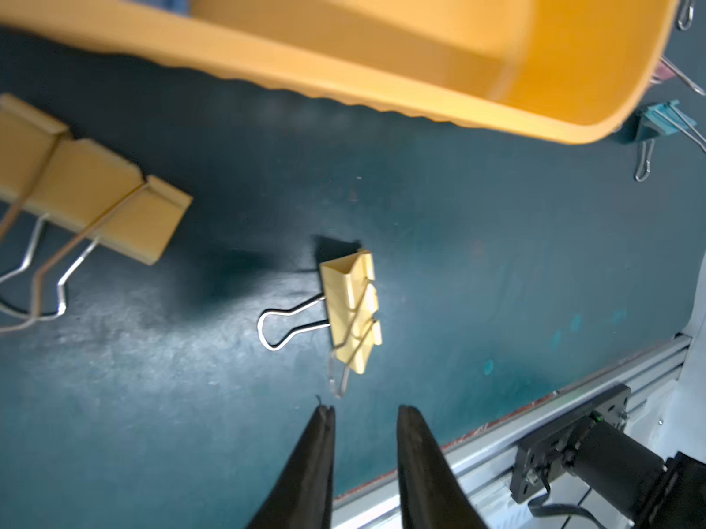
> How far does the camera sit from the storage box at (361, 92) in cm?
6.6cm
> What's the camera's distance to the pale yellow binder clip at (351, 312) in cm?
14.5cm
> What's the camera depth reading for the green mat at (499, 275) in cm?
20.4cm
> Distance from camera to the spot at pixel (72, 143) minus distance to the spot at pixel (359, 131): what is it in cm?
-4.2cm
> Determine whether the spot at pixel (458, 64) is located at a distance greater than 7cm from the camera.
yep
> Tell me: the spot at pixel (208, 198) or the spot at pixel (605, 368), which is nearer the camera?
the spot at pixel (208, 198)
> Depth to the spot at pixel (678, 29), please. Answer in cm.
22.2cm
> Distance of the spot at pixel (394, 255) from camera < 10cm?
nope
